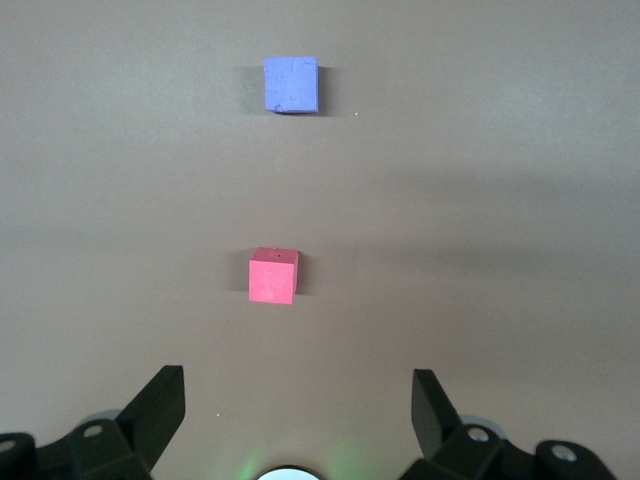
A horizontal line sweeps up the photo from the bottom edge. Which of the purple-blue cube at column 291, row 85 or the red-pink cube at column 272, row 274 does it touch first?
the red-pink cube

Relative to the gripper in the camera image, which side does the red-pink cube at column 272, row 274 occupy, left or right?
left

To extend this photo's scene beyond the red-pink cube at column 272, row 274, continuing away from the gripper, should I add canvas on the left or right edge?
left

